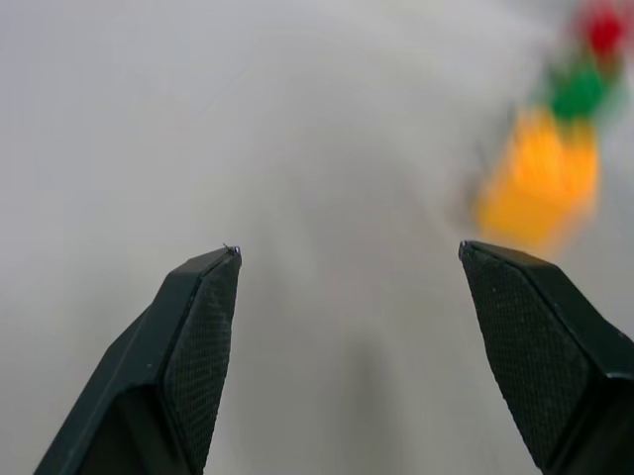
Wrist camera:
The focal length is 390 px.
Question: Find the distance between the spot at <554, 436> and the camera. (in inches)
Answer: The camera is 2.5 in from the spot at <554, 436>.

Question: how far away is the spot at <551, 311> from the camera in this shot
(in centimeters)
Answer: About 6.5 cm.

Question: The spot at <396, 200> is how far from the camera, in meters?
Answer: Roughly 0.193 m from the viewpoint.

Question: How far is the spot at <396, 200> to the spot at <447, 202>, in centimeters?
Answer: roughly 2.5 cm

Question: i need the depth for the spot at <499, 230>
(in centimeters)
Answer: Maybe 18.5 cm.

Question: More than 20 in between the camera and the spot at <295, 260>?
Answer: no

